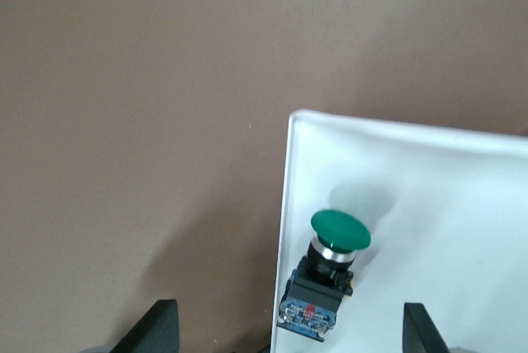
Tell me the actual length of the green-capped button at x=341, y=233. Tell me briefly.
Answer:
From one end to the other, the green-capped button at x=341, y=233 is roughly 38 mm.
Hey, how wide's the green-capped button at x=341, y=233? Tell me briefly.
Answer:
The width of the green-capped button at x=341, y=233 is 26 mm.
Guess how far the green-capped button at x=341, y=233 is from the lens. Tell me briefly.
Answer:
The green-capped button at x=341, y=233 sits 234 mm from the camera.
